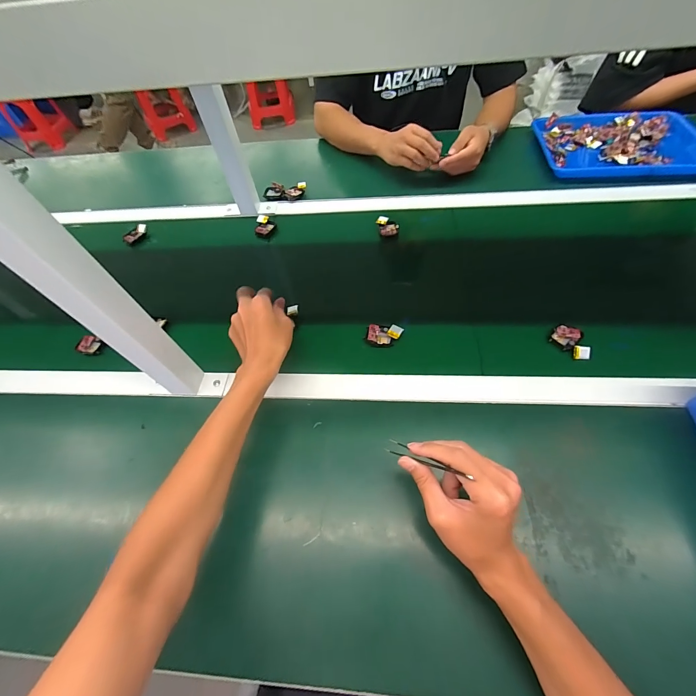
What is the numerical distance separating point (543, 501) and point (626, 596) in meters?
0.105

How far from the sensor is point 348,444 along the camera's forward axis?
43.1cm

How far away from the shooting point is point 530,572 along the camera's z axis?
1.011 feet

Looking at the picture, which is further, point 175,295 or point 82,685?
point 175,295

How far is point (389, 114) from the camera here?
0.867m

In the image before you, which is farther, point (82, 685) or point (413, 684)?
point (413, 684)

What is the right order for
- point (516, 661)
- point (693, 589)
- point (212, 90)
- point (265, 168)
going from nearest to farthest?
point (516, 661)
point (693, 589)
point (212, 90)
point (265, 168)

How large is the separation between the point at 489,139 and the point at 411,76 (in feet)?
0.923

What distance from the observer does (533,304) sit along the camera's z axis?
1381mm

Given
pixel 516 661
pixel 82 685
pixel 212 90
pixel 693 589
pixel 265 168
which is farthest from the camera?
pixel 265 168

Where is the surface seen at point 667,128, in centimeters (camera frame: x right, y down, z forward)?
(73.2, -50.3, 74.0)

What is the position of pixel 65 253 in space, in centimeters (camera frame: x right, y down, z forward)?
(-24.9, -8.3, 28.5)

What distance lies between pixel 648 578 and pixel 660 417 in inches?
7.94

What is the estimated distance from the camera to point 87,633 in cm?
22.9

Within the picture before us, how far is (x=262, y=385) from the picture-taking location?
1.278 feet

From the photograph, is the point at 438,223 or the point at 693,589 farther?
the point at 438,223

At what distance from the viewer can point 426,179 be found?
794mm

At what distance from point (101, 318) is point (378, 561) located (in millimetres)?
400

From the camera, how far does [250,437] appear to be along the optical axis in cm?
48.1

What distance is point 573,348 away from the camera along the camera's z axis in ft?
1.552

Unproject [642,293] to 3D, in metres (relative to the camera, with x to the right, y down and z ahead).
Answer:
(1.048, -0.195, 1.148)

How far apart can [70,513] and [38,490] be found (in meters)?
0.061

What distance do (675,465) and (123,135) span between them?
2876mm
